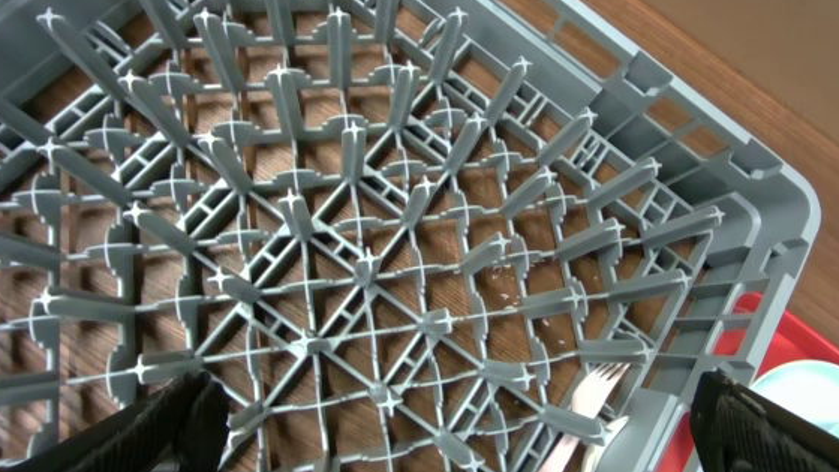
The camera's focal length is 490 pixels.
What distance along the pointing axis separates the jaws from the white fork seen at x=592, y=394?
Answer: approx. 17.4 cm
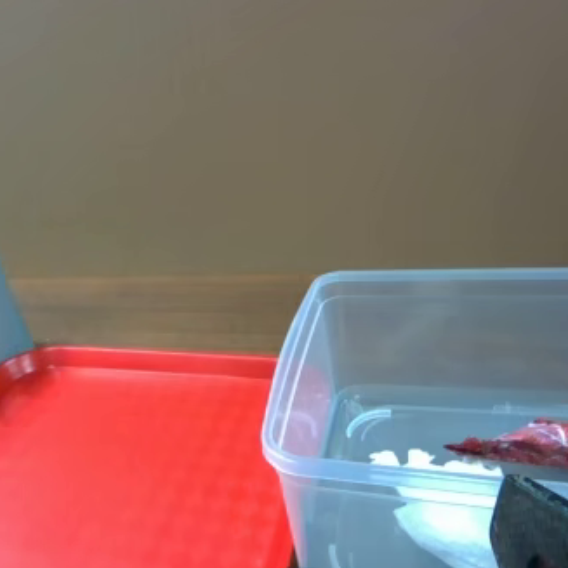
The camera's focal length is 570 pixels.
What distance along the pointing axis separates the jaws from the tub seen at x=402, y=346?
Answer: approx. 25.4 cm
